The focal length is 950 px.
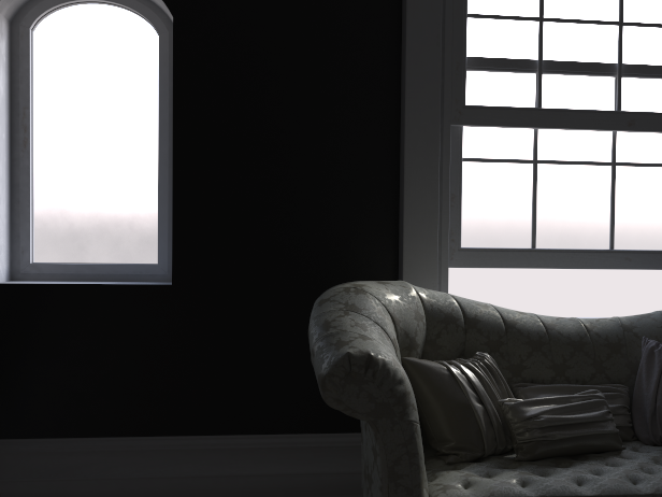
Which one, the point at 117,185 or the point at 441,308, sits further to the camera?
the point at 117,185

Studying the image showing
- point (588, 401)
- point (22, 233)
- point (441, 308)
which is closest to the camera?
point (588, 401)

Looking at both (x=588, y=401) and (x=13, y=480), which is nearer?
(x=588, y=401)

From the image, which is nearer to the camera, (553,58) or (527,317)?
(527,317)

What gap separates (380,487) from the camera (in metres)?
3.23

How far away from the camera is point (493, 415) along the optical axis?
3780 mm

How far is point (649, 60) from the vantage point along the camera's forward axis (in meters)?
4.90

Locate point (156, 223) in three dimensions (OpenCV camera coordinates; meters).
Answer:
(-0.92, -0.13, 5.10)

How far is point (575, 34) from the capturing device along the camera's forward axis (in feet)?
16.0

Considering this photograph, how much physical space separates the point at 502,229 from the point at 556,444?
58.6 inches

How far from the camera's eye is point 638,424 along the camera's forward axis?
4.08 metres

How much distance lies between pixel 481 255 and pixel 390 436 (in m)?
1.85

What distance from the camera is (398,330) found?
387 cm

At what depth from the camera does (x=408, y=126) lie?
4735 millimetres

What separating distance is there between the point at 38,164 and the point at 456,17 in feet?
7.44

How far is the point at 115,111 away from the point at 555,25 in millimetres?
2316

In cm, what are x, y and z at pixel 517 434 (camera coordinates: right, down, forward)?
(74, 74, 372)

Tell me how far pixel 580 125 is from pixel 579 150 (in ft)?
0.48

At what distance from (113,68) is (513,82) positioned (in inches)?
81.5

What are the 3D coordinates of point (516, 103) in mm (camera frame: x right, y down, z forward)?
(948, -738, 4841)

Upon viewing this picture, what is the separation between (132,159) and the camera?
16.7 feet

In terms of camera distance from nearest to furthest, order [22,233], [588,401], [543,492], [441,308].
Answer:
[543,492] → [588,401] → [441,308] → [22,233]

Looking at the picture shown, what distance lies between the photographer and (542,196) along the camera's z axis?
4.91 meters
